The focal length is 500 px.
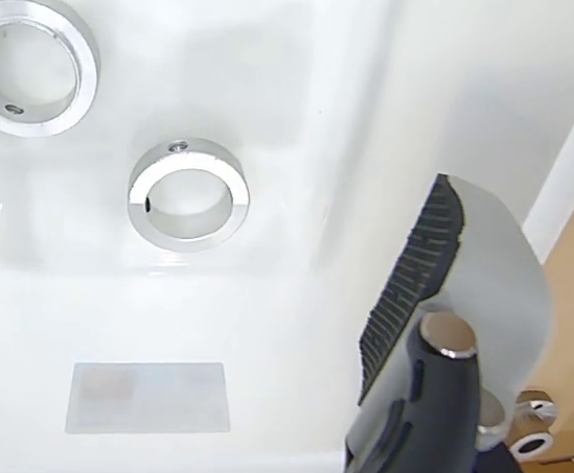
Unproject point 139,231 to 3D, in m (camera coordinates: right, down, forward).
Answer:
(-0.064, -0.001, 0.204)

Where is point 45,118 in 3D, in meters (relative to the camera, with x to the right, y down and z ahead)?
(-0.090, -0.043, 0.170)

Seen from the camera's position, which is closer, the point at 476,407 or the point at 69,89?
the point at 476,407

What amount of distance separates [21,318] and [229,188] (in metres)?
0.135

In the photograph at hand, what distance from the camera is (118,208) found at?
21.2cm

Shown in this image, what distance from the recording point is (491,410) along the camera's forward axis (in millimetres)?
88

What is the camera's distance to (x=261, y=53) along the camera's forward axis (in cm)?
18.3

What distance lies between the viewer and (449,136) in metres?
0.226

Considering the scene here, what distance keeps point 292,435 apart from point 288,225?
18.4 centimetres

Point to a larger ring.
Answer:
(23, 69)

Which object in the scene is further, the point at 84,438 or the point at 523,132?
the point at 523,132

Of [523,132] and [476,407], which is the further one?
[523,132]

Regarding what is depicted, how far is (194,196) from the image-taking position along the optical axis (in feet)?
0.713

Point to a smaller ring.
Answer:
(189, 190)

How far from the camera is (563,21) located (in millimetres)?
205

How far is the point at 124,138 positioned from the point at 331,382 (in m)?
0.207

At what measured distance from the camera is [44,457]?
0.323 meters

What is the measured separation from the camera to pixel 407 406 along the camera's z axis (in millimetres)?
80

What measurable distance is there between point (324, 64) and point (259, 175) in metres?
0.054
